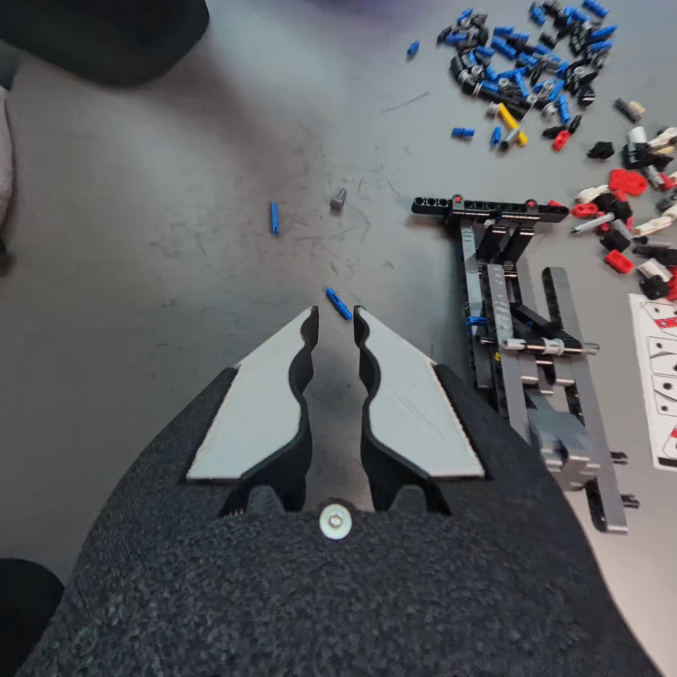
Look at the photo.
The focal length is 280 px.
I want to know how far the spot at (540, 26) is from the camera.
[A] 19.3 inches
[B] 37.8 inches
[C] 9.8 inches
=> C
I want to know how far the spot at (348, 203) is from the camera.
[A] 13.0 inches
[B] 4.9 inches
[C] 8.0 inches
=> C
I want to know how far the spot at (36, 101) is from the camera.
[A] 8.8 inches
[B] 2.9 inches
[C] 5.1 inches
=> A
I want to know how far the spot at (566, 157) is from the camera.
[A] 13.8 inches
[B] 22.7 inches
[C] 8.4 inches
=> C
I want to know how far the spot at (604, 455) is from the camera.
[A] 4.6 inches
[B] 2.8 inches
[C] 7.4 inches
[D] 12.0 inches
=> A
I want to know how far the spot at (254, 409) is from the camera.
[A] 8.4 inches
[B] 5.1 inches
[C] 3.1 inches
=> C
